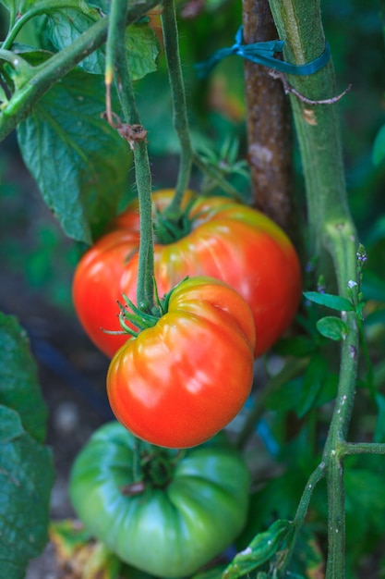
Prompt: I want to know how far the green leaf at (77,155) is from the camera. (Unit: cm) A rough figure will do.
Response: Approx. 46 cm

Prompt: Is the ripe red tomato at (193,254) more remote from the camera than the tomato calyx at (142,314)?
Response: Yep

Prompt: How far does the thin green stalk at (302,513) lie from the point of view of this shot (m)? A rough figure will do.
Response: Approx. 0.38 m

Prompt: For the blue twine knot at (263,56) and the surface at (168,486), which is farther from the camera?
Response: The surface at (168,486)

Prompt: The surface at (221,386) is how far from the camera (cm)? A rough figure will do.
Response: Approx. 37 cm

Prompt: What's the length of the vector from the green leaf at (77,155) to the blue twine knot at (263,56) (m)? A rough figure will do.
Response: Approx. 0.11 m

